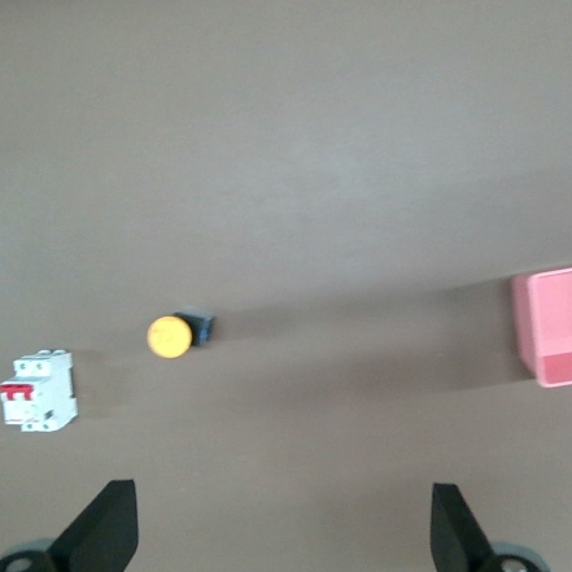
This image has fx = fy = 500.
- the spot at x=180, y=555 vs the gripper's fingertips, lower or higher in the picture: Lower
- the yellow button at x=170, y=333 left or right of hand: Left
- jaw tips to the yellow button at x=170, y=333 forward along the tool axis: 11.9in
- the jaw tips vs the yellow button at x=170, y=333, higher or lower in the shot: Lower
